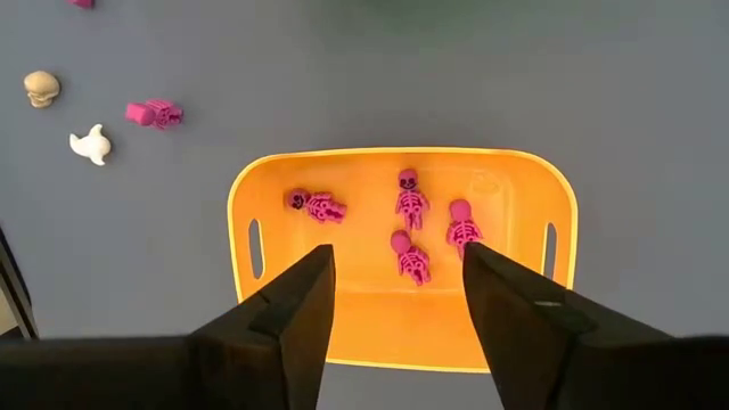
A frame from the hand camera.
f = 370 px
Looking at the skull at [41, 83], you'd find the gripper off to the right in this shot.
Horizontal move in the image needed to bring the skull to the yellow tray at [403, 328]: right.
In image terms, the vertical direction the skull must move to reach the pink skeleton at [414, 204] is down.
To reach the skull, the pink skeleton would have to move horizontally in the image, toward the left.
